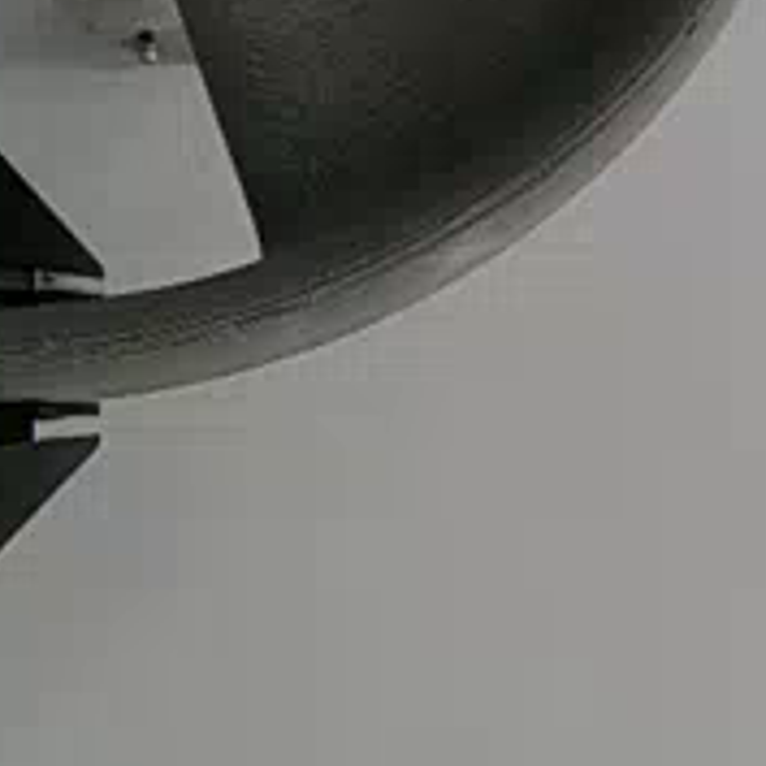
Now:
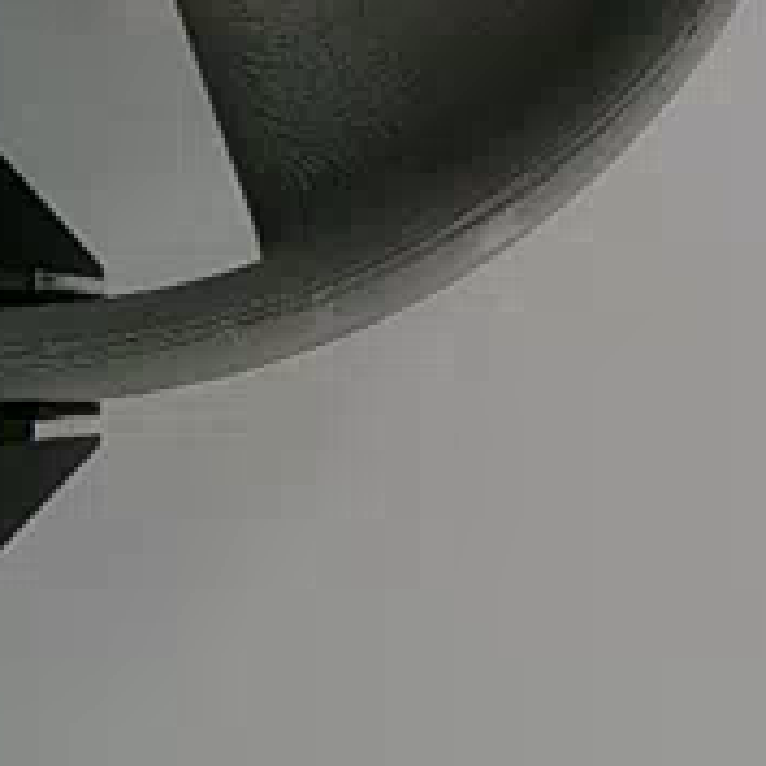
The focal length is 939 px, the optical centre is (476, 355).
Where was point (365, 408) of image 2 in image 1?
[298, 427]
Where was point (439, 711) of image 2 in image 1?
[334, 669]
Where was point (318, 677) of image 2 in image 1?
[241, 632]
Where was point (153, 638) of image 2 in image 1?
[116, 589]
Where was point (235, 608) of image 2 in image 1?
[182, 572]
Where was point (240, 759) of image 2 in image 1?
[173, 691]
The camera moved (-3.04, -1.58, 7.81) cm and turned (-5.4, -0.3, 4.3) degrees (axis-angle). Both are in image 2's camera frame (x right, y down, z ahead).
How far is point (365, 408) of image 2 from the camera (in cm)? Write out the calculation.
In image 1: (298, 427)
Lens distortion: small
Without the rotation = (298, 427) rotated by (5.4, 0.3, -4.3) degrees = (306, 351)
Parallax in x = 306 − 365 = -59 px
Pixels from centre = 306 − 476 = -170 px
Depth = (focal length × move right − pixels from centre × move ahead) ÷ parallax = (939 × (-3.04) − (-170) × 7.81) ÷ (-59) = (-2854.56 − (-1327.7)) ÷ (-59) = -1526.86 ÷ (-59) = 25.9 cm
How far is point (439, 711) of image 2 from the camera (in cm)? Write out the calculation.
In image 1: (334, 669)
Lens distortion: small
Without the rotation = (334, 669) rotated by (5.4, 0.3, -4.3) degrees = (363, 582)
Parallax in y = 582 − 711 = -129 px
Pixels from centre = 582 − 355 = 227 px
Depth = (focal length × move down − pixels from centre × move ahead) ÷ parallax = (939 × (-1.58) − 227 × 7.81) ÷ (-129) = (-1483.62 − 1772.87) ÷ (-129) = -3256.49 ÷ (-129) = 25.2 cm
